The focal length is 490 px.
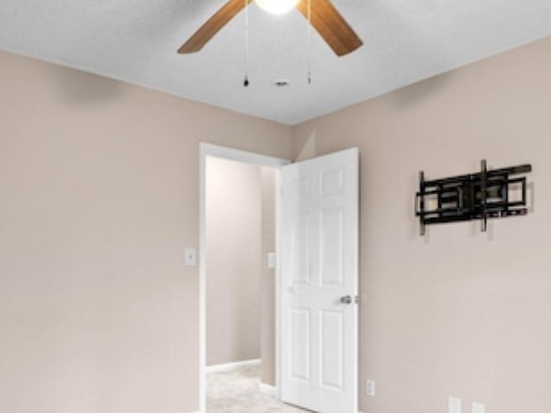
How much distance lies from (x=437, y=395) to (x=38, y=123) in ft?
10.3

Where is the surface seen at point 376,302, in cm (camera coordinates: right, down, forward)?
(76, 75, 369)

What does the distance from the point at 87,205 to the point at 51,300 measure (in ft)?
2.19

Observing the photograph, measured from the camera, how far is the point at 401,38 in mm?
2964

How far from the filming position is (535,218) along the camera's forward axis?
2.88 meters

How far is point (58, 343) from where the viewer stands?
3037 mm

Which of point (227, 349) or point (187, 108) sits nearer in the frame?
point (187, 108)

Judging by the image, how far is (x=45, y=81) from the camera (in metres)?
3.21

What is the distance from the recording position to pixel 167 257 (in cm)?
364

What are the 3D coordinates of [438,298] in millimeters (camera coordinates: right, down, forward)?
(1092, 636, 3278)

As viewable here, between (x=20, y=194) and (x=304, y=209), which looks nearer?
(x=20, y=194)

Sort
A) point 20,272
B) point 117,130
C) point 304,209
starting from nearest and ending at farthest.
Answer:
point 20,272, point 117,130, point 304,209

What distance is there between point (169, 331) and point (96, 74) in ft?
6.12

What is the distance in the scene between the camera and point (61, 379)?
3.02m

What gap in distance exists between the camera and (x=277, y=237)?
14.6 feet

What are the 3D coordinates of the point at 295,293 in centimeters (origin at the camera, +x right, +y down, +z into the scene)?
(16, 77, 419)

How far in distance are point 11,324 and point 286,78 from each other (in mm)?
2380

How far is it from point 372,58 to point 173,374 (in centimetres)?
258

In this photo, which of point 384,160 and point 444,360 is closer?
point 444,360

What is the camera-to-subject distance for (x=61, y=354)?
304cm

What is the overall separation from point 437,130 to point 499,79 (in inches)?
18.9

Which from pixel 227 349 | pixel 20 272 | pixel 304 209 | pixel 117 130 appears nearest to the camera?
pixel 20 272

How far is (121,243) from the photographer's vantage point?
3.41 meters
